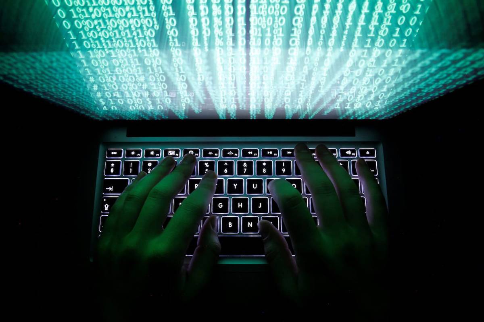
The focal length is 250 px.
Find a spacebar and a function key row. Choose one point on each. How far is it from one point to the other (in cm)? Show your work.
Spacebar: at (239, 246), depth ≈ 23.5 cm
Function key row: at (232, 153), depth ≈ 25.5 cm
Difference across the image ≈ 8.6 cm
Depth difference = 25.5 − 23.5 = 2.0 cm
Distance = √(difference across the image² + depth difference²) = √(8.6² + 2.0²) = 8.8 cm
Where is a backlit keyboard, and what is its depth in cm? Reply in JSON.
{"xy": [232, 182], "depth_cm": 24.9}
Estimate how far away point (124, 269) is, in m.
0.190
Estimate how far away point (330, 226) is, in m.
0.201
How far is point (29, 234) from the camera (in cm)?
23.2
